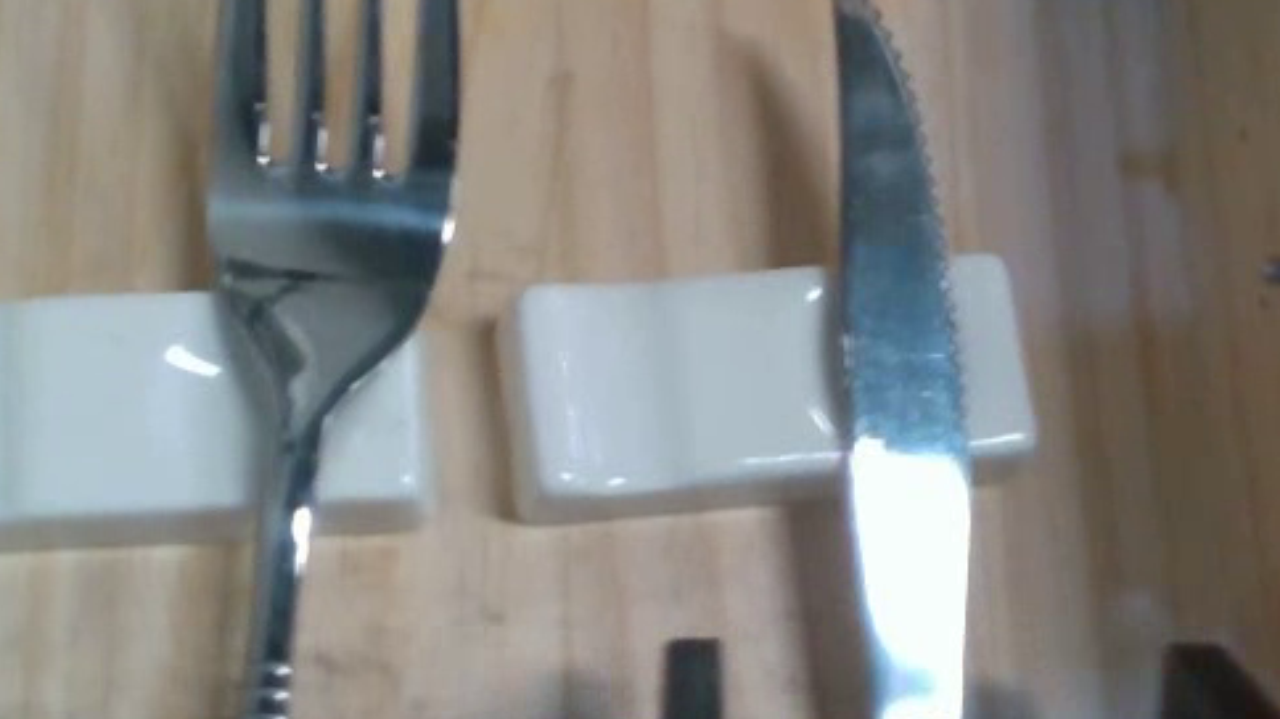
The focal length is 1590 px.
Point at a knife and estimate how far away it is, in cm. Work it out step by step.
Position in the image: (900, 392)
Edge pixels: (846, 467), (968, 458)
Size in pixels = sqrt((968 - 846)^2 + (467 - 458)^2) = 122 px
Actual size ≈ 1.7 cm
Depth = focal length * actual size / size in pixels = 1590 * 1.7 / 122 = 22.2 cm
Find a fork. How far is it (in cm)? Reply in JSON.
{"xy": [310, 273], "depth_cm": 20.5}
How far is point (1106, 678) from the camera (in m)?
0.237
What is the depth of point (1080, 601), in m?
0.239
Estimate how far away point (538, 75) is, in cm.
25.0
